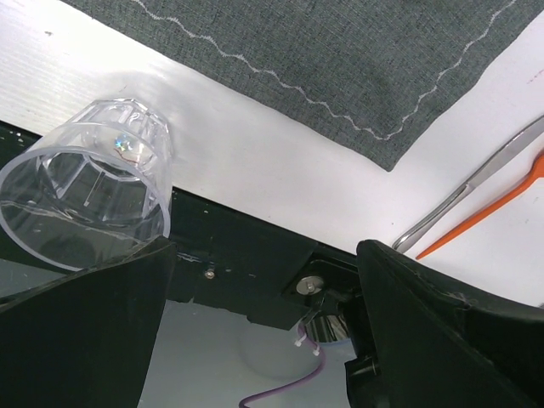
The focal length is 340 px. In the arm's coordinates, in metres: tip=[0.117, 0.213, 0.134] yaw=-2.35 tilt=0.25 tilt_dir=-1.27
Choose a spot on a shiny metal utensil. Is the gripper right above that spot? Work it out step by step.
Shiny metal utensil: at (514, 146)
Where the gripper would land: (247, 127)
Error right in the image: about 0.226 m
Error up in the image: about -0.025 m
Image right, in the arm's axes = (cos(yaw), sin(yaw)) = (cos(-2.35), sin(-2.35)) = (-0.703, -0.711)
Image up, in the arm's axes = (-sin(yaw), cos(yaw)) = (0.711, -0.703)
Move = error right * image right + error up * image up = 0.226 * (-0.703, -0.711) + (-0.025) * (0.711, -0.703) = (-0.177, -0.143) m
New position = tip + move = (0.117, 0.213) + (-0.177, -0.143) = (-0.060, 0.070) m
Length of the move = sqrt((-0.177)^2 + (-0.143)^2) = 0.228 m
Lined up (within 0.02 m)? 0.228 >= 0.02, so no
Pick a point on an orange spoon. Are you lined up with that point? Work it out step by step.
Orange spoon: at (537, 172)
Where the gripper would land: (247, 127)
Error right in the image: about 0.258 m
Error up in the image: about -0.051 m
Image right, in the arm's axes = (cos(yaw), sin(yaw)) = (cos(-2.35), sin(-2.35)) = (-0.703, -0.711)
Image up, in the arm's axes = (-sin(yaw), cos(yaw)) = (0.711, -0.703)
Move = error right * image right + error up * image up = 0.258 * (-0.703, -0.711) + (-0.051) * (0.711, -0.703) = (-0.218, -0.148) m
New position = tip + move = (0.117, 0.213) + (-0.218, -0.148) = (-0.101, 0.065) m
Length of the move = sqrt((-0.218)^2 + (-0.148)^2) = 0.263 m
Lined up (within 0.02 m)? 0.263 >= 0.02, so no
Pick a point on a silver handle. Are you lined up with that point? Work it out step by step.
Silver handle: at (412, 235)
Where the gripper would land: (247, 127)
Error right in the image: about 0.161 m
Error up in the image: about -0.122 m
Image right, in the arm's axes = (cos(yaw), sin(yaw)) = (cos(-2.35), sin(-2.35)) = (-0.703, -0.711)
Image up, in the arm's axes = (-sin(yaw), cos(yaw)) = (0.711, -0.703)
Move = error right * image right + error up * image up = 0.161 * (-0.703, -0.711) + (-0.122) * (0.711, -0.703) = (-0.200, -0.029) m
New position = tip + move = (0.117, 0.213) + (-0.200, -0.029) = (-0.083, 0.184) m
Length of the move = sqrt((-0.200)^2 + (-0.029)^2) = 0.202 m
Lined up (within 0.02 m)? 0.202 >= 0.02, so no
